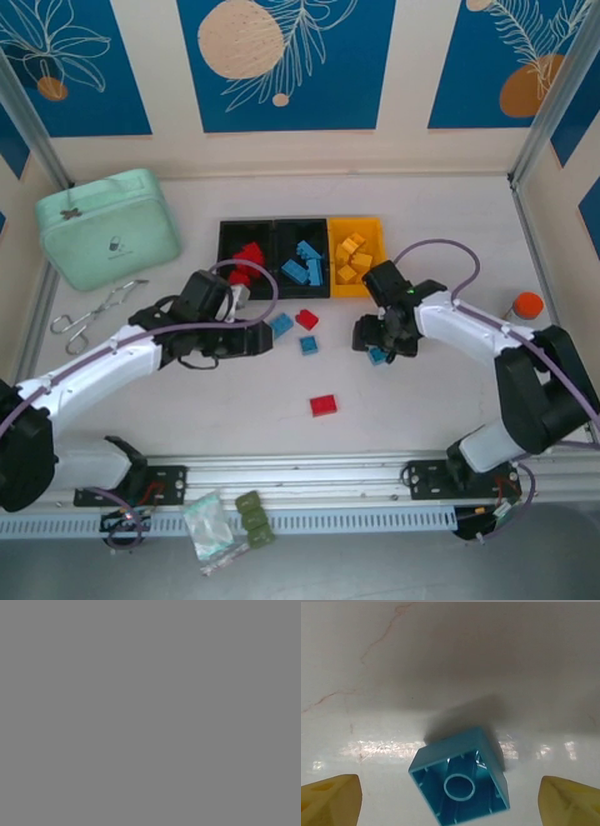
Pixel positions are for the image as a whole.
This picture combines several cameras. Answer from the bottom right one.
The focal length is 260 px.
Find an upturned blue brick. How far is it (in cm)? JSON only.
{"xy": [461, 785], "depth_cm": 11.0}
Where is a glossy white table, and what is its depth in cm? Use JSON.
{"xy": [435, 636], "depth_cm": 11.0}
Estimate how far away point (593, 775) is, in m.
0.119
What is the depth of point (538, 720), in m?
0.115
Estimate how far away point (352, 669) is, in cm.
12.0
